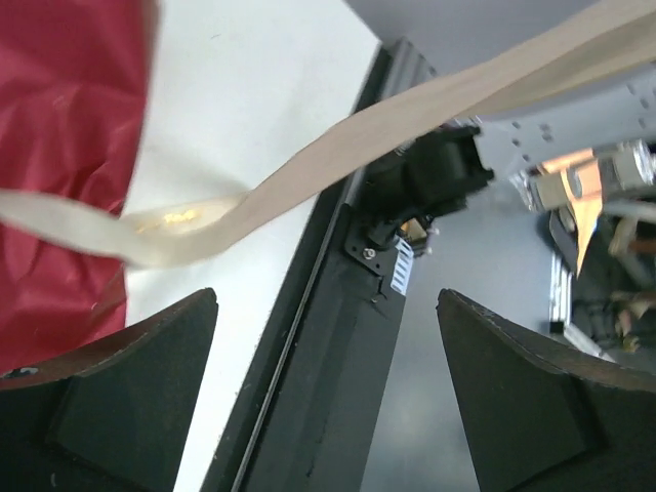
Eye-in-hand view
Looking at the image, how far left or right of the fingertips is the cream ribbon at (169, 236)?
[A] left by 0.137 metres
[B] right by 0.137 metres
A
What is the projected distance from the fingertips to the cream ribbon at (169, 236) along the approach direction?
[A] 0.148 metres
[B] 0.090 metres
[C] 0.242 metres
A
